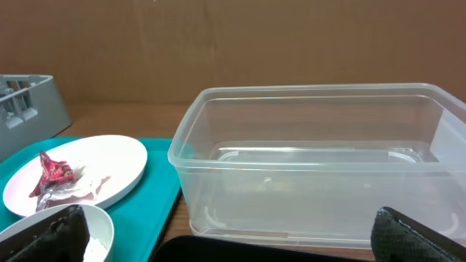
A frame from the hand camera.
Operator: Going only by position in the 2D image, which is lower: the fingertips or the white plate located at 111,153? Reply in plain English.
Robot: The fingertips are lower in the 2D image.
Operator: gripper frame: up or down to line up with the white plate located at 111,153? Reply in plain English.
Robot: In gripper coordinates, pointing straight at the white plate located at 111,153 requires the gripper to move down.
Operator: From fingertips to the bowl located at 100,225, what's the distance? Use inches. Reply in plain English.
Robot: The Euclidean distance from the gripper fingertips to the bowl located at 100,225 is 10.2 in.
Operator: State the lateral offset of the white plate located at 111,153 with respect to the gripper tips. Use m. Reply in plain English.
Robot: The off-center distance of the white plate located at 111,153 from the gripper centerline is 0.188 m to the left.
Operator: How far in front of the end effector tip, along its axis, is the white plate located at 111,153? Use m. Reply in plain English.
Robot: The fingertips would come level with the white plate located at 111,153 after a forward move of 0.331 m.
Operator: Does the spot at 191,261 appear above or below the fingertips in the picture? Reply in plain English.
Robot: In the picture, the spot at 191,261 is below the fingertips.
